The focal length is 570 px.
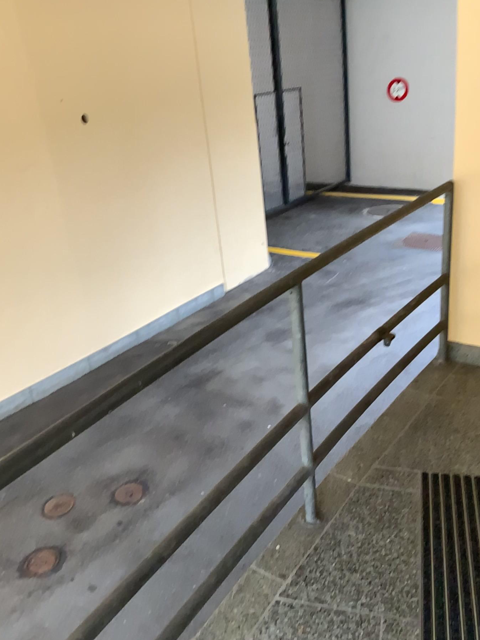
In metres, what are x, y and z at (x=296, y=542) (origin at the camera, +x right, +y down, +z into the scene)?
(0.19, 0.75, 1.95)

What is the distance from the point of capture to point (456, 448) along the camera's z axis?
2.31 meters

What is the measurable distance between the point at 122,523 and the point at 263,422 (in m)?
1.25

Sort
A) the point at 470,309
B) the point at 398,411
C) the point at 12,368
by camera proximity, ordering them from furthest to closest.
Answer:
the point at 12,368, the point at 470,309, the point at 398,411

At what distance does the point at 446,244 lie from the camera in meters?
2.84

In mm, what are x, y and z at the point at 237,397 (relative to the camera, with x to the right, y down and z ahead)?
(-21, 619, 4558)

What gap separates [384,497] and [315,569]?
1.36ft

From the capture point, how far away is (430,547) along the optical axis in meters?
1.87

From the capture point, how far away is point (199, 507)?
1.49 meters

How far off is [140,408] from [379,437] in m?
2.43

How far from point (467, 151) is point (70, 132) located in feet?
11.0

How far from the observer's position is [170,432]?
418 cm

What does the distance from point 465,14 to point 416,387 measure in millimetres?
1712

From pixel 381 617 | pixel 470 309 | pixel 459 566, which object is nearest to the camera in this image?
pixel 381 617

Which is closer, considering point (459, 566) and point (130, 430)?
point (459, 566)

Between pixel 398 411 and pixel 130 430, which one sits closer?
pixel 398 411

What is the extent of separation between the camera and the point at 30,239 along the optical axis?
4614 mm

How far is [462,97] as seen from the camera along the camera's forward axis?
2.54 meters

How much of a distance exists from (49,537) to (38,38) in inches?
142

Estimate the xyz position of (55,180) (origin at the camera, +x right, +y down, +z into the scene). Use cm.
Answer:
(-153, -115, 470)

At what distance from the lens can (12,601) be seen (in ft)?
9.69

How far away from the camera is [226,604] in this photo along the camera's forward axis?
5.82ft
